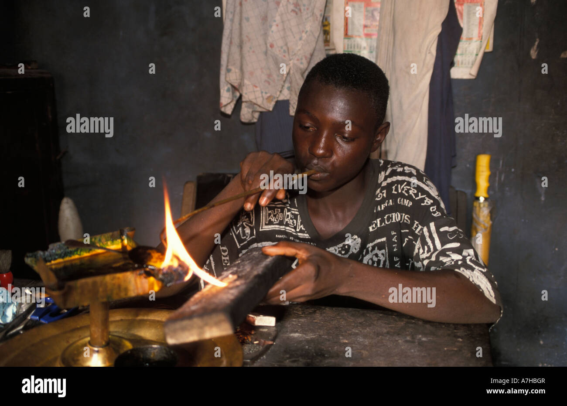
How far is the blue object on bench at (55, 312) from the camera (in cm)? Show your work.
Endpoints: (34, 320), (77, 307)
Real span ≈ 15.1 cm
Span in the image = sqrt((77 - 34)^2 + (320 - 307)^2) = 45 px
Focal length ≈ 460 px
Distance from the camera = focal length * real span / span in the image = 460 * 15.1 / 45 = 154.4 cm
